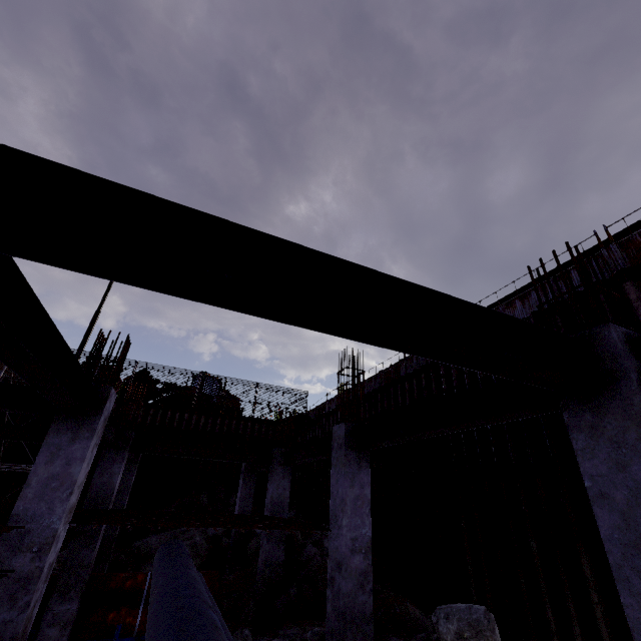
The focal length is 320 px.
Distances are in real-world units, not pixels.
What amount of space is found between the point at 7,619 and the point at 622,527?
662 cm

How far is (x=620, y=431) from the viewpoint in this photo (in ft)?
8.36

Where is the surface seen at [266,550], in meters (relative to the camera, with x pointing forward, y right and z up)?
(9.52, -1.59, -6.82)

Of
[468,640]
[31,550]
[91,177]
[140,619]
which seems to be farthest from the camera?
[140,619]

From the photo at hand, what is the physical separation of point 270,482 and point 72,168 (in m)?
10.9

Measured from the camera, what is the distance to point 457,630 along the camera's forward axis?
4707mm

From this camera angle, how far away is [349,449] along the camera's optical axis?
663 cm

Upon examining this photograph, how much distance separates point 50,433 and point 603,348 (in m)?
7.00

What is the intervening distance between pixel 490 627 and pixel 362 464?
116 inches

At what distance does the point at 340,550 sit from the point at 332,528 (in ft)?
1.57

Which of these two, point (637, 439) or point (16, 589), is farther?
point (16, 589)

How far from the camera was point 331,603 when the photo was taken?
18.7 ft

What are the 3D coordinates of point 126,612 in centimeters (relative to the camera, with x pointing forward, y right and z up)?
(840, -508, -765)

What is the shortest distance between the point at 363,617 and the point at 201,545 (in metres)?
11.8

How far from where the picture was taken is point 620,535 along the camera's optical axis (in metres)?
2.40

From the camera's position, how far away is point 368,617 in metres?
5.46

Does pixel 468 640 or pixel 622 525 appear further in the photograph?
pixel 468 640

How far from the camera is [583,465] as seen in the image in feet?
8.93

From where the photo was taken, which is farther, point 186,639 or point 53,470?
point 53,470

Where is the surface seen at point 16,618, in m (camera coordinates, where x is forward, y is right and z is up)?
(3.95, -3.75, -3.67)

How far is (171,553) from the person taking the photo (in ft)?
19.0

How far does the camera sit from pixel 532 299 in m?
11.3

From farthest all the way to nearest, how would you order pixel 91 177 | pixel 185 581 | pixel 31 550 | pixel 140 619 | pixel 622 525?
1. pixel 140 619
2. pixel 31 550
3. pixel 185 581
4. pixel 622 525
5. pixel 91 177
